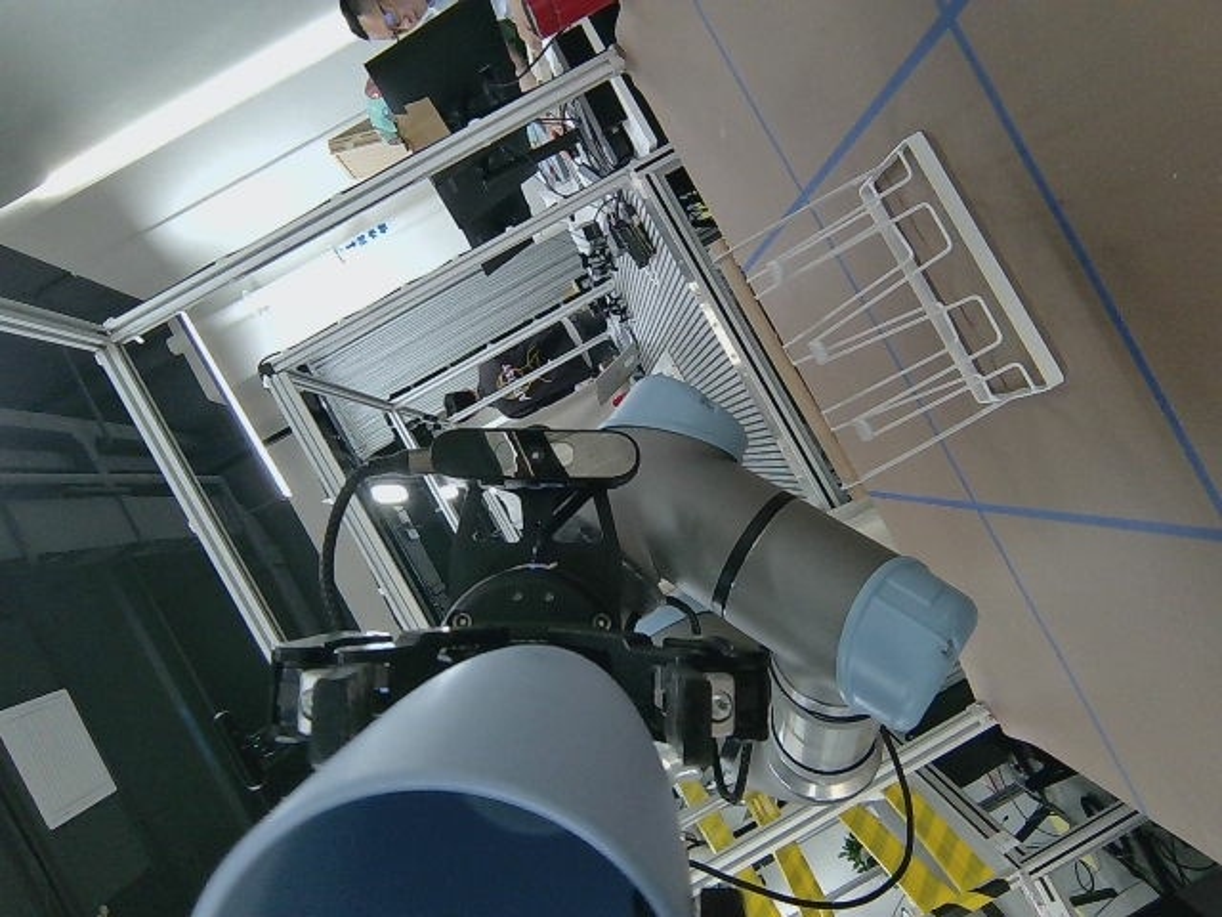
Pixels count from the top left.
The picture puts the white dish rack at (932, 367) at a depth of 0.90 meters.
